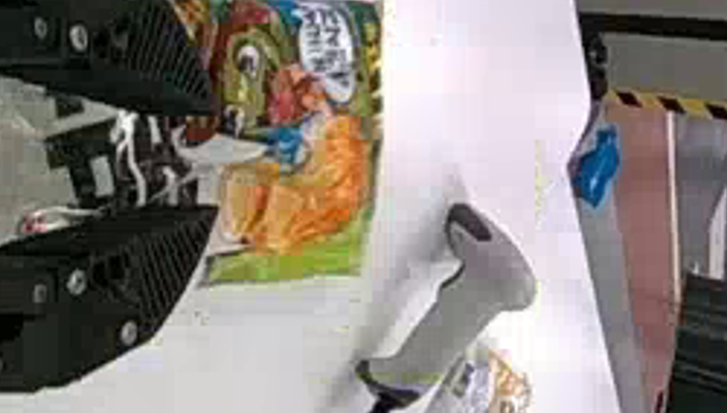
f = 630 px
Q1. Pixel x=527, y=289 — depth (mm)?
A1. 466

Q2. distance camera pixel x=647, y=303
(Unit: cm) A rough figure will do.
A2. 457

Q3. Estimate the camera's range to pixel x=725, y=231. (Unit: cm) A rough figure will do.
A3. 634

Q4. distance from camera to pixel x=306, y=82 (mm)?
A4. 297

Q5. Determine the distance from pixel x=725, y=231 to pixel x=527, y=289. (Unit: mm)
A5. 6920

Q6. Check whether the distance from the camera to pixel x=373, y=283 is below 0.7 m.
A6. Yes

